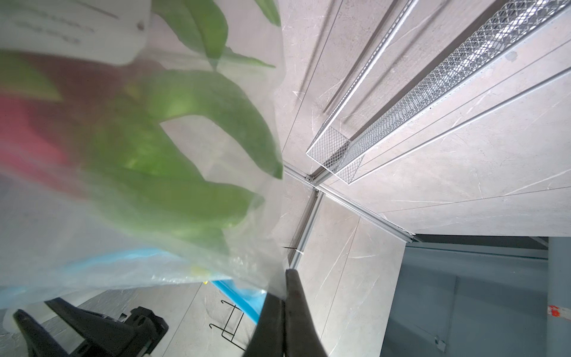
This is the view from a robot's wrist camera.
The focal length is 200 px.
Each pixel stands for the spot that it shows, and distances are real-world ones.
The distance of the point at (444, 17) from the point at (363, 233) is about 32.9 in.
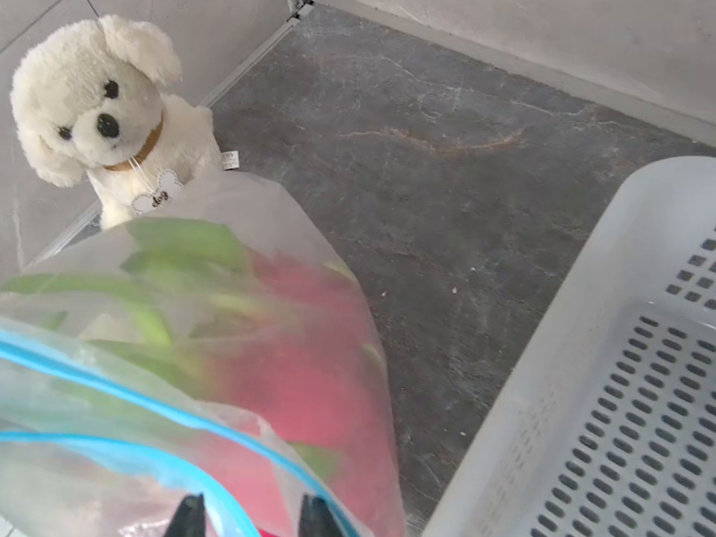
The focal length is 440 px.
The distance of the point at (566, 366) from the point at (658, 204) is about 4.1 in.
